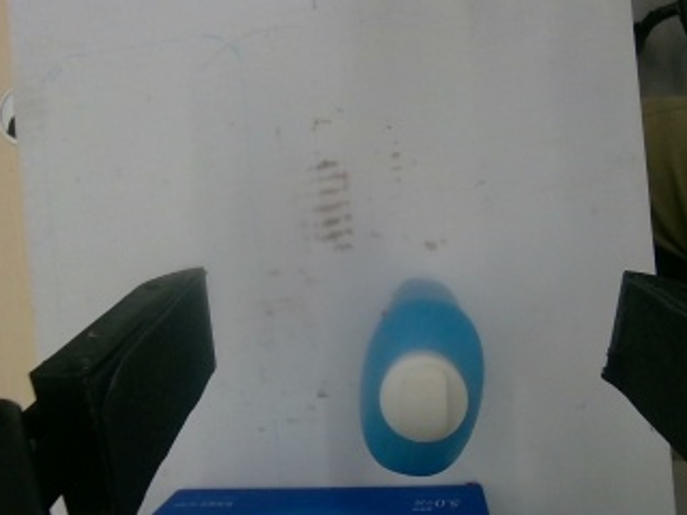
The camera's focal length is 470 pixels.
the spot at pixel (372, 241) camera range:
0.362 metres.
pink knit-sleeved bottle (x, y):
Not in the image.
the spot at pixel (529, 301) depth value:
0.344 metres.
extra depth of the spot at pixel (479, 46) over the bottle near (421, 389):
0.184 metres.
